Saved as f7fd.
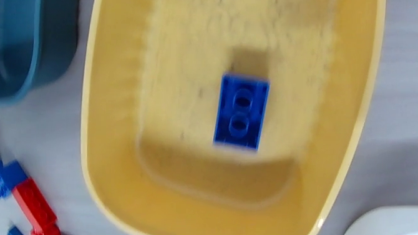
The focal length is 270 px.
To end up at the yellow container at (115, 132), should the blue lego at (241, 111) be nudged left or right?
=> left
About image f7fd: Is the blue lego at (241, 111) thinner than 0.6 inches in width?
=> no
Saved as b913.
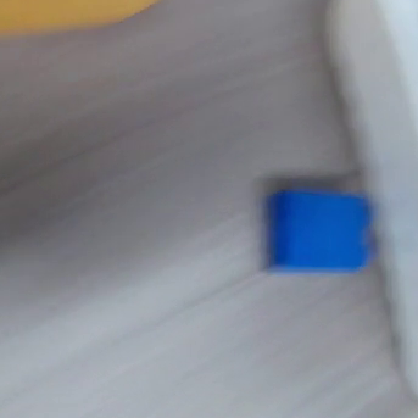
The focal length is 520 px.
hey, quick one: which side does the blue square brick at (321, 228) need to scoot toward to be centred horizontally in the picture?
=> left
